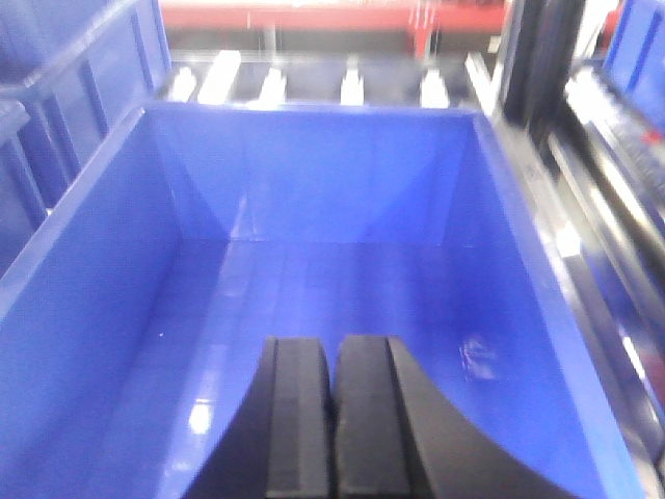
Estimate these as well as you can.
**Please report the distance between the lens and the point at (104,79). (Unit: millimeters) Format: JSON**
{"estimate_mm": 715}

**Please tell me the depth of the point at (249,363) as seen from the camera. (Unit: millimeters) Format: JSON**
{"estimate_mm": 478}

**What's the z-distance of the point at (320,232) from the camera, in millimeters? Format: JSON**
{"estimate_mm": 600}

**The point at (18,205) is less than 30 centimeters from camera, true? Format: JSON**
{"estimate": false}

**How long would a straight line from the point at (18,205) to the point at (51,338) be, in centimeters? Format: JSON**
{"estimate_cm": 24.3}

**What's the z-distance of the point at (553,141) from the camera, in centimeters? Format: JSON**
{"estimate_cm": 82.0}

